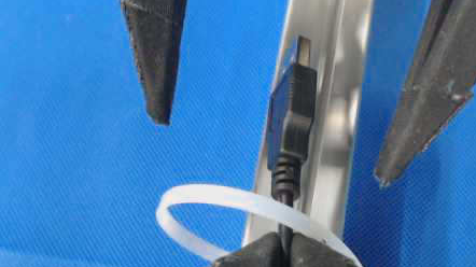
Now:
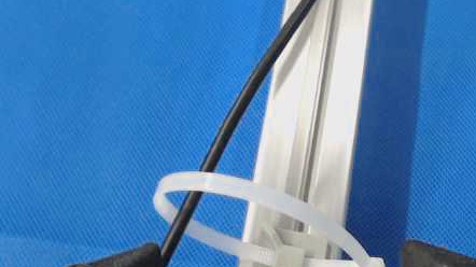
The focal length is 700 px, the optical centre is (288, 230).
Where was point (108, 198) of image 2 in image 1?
[107, 214]
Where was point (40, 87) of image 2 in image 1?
[41, 106]
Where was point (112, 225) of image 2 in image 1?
[111, 241]
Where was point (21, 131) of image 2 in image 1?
[21, 149]
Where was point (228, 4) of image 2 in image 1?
[227, 25]
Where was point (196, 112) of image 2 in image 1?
[195, 130]
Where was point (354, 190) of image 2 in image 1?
[351, 205]
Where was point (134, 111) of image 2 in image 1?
[133, 129]
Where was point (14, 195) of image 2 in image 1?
[14, 211]
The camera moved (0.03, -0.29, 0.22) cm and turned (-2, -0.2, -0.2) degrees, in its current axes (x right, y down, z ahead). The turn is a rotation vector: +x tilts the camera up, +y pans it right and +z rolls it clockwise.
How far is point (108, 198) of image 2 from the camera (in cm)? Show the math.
Same point in image 1: (107, 214)
Lens distortion: small
Without the rotation = (107, 214) rotated by (2, 0.2, 0.2) degrees = (109, 189)
Parallax in y = 189 − 198 = -9 px, too small to triangulate
Depth ≈ 23.6 cm
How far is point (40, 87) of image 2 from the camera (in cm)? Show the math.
Same point in image 1: (41, 106)
Lens distortion: small
Without the rotation = (41, 106) rotated by (2, 0.2, 0.2) degrees = (43, 80)
Parallax in y = 80 − 87 = -7 px, too small to triangulate
Depth ≈ 25.0 cm
